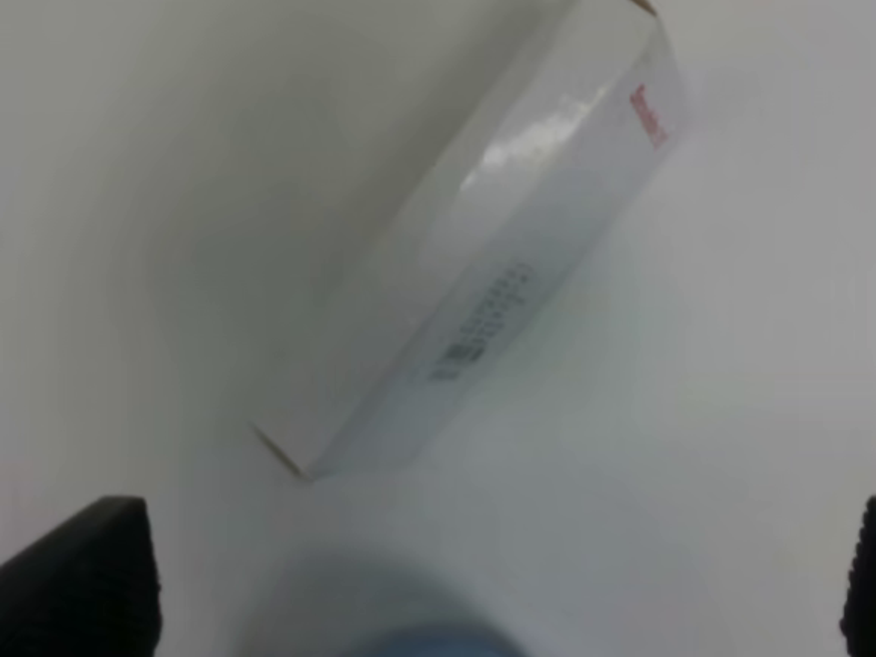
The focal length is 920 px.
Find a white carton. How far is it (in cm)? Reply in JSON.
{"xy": [484, 245], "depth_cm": 22.8}
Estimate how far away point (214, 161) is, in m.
0.34
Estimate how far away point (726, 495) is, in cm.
28.9
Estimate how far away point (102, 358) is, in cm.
34.5
